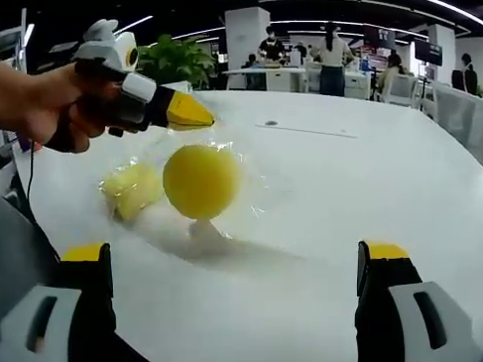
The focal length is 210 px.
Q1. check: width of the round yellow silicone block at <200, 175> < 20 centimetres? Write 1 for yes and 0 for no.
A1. 1

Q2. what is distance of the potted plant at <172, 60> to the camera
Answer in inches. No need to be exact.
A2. 28 inches

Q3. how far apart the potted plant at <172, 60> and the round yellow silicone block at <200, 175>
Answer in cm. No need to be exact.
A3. 67 centimetres

